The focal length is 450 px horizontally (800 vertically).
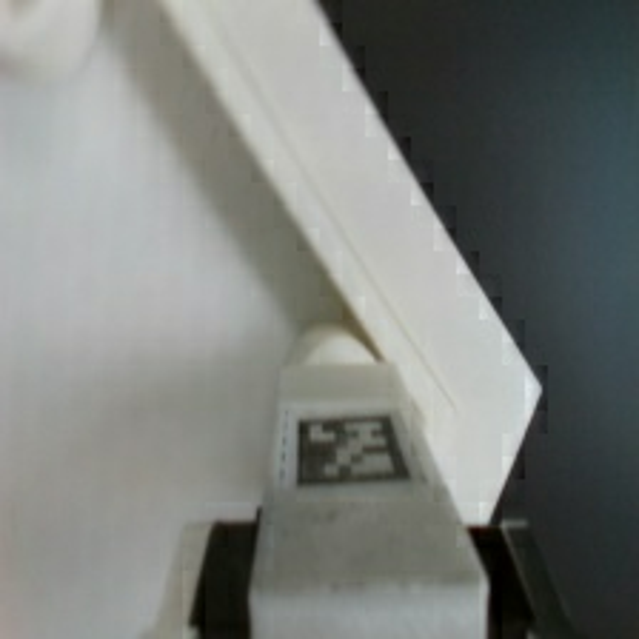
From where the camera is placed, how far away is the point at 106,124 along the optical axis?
5.61 inches

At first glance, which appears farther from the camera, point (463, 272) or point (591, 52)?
point (591, 52)

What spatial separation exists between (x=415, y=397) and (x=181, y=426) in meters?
0.08

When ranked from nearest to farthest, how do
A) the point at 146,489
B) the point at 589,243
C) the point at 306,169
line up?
the point at 306,169
the point at 146,489
the point at 589,243

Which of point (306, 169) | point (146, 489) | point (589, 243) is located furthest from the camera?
point (589, 243)

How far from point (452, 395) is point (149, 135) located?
104mm

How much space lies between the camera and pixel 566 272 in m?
0.17

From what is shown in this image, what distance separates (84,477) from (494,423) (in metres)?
0.13

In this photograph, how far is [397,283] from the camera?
0.13m

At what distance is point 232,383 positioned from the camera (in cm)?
14.9

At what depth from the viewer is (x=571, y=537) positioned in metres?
0.17

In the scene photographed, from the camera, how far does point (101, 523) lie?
0.478 feet

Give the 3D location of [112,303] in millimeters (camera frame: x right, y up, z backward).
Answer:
(-68, 2, -144)

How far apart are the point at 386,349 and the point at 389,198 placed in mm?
24

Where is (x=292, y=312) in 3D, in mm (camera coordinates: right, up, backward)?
(-11, 0, -151)

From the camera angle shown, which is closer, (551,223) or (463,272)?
(463,272)

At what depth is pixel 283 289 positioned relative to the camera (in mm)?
150

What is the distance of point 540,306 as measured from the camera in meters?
0.17

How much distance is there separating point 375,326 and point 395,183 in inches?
0.93

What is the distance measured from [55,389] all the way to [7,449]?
18 mm

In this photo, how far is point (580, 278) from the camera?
0.552ft

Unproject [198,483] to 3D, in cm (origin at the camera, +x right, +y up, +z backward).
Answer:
(-4.2, -3.1, -14.9)

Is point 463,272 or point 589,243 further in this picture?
point 589,243
